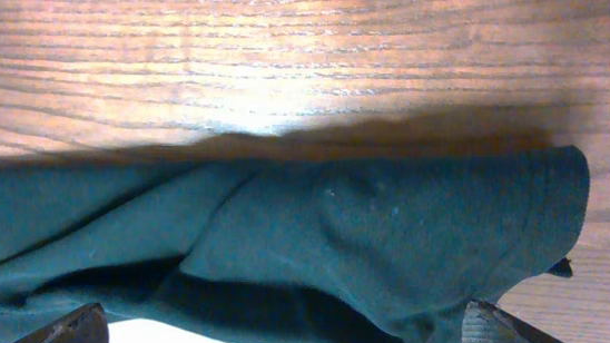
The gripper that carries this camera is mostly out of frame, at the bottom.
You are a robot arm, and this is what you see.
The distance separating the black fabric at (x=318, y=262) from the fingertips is 8.9 centimeters.
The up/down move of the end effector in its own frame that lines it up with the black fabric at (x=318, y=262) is 3.3 centimeters down.
